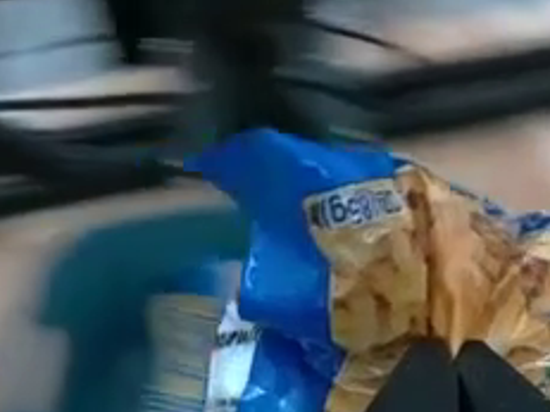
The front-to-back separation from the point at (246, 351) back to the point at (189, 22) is 0.347 m.
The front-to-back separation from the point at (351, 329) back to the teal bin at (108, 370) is 0.286 m.
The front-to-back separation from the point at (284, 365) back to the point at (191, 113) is 0.411 m.
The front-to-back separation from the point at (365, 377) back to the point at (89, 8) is 0.713 m.
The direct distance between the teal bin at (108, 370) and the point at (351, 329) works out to 0.308 m.
